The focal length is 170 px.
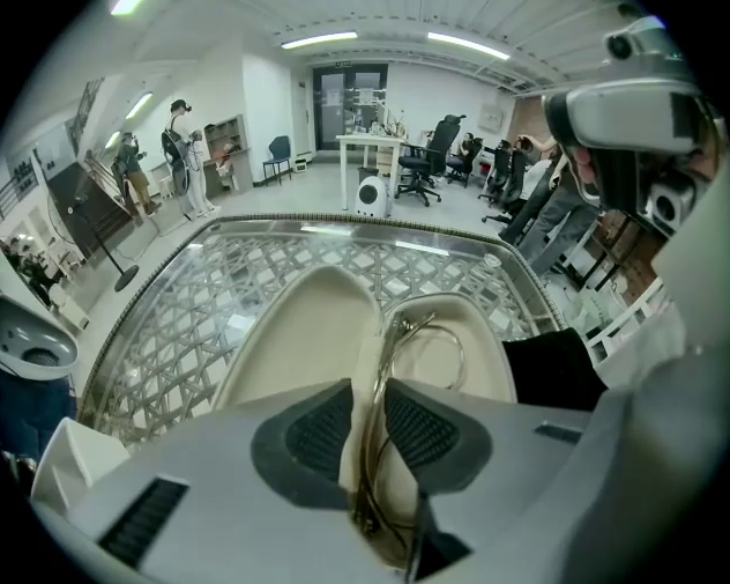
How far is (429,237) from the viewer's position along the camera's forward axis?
27.2 cm

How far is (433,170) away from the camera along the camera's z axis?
1852 mm

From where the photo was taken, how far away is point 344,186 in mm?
1632

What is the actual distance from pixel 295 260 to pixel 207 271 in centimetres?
13.1

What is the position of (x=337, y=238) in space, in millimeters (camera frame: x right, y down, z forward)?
(-41, -81, 256)

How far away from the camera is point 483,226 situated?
188.4cm

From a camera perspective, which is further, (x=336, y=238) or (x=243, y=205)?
(x=243, y=205)

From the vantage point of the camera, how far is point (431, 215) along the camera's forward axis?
6.245ft

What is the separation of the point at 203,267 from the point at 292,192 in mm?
2650

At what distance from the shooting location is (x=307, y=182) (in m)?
2.58

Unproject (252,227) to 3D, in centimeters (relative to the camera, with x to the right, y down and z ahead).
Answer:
(-20.2, -11.7, 26.9)

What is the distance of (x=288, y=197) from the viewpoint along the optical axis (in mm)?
2129

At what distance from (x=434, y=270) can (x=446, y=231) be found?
0.337ft

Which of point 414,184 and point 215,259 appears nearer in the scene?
point 215,259

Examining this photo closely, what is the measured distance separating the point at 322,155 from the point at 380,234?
204.84 inches

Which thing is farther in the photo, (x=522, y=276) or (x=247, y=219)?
(x=247, y=219)

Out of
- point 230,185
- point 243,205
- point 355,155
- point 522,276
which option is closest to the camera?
point 522,276

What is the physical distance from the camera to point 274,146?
90.51 inches

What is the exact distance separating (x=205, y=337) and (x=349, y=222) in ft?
0.83

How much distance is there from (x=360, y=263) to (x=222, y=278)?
18.5 cm

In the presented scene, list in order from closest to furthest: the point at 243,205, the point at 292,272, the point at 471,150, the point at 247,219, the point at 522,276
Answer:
the point at 292,272, the point at 522,276, the point at 247,219, the point at 243,205, the point at 471,150

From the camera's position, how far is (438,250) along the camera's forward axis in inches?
10.11

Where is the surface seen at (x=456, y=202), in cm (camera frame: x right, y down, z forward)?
(139.8, -135.8, 230.6)
